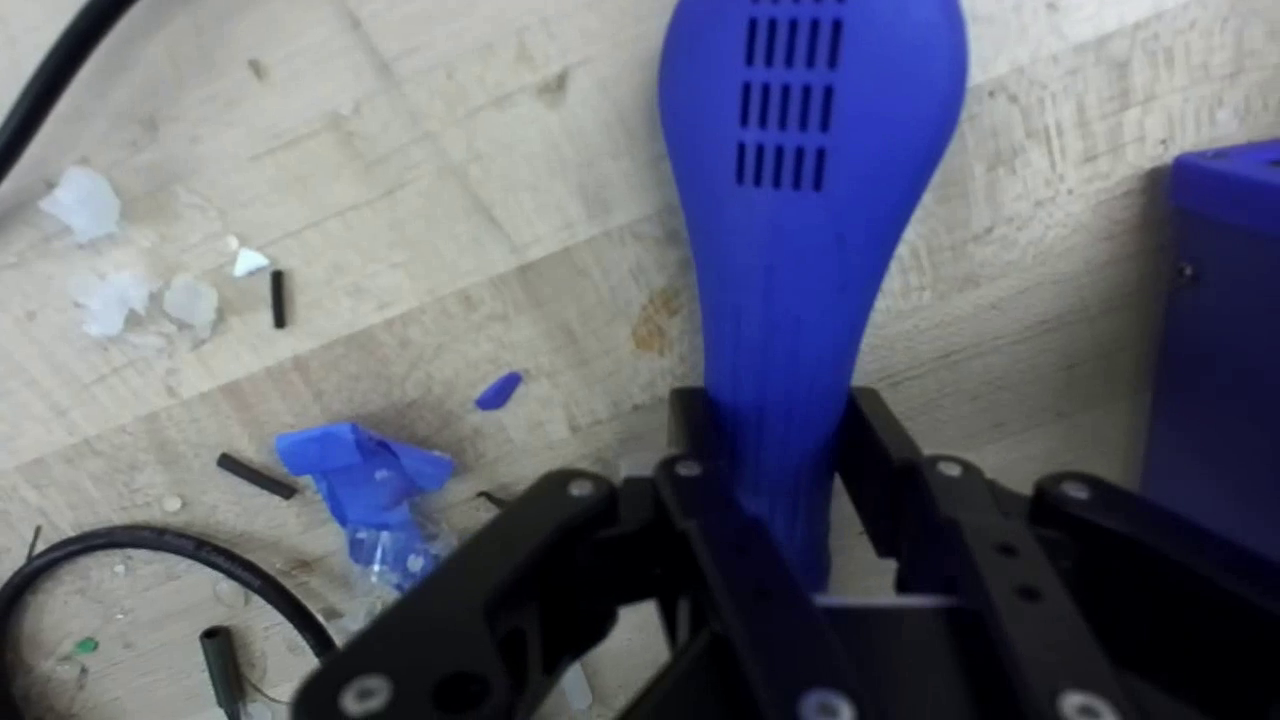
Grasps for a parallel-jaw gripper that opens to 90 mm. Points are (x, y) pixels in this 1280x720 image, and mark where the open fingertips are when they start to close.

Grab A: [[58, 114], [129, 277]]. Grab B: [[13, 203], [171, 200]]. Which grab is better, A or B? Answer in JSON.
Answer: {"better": "B", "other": "blocked"}

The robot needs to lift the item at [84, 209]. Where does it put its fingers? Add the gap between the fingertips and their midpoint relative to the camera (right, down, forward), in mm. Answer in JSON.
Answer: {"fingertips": [[19, 205], [165, 195]], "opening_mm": 31, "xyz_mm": [-120, -35, 160]}

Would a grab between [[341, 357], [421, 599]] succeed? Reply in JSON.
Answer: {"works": true}

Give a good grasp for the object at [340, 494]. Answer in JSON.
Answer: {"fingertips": [[311, 366], [446, 589]]}

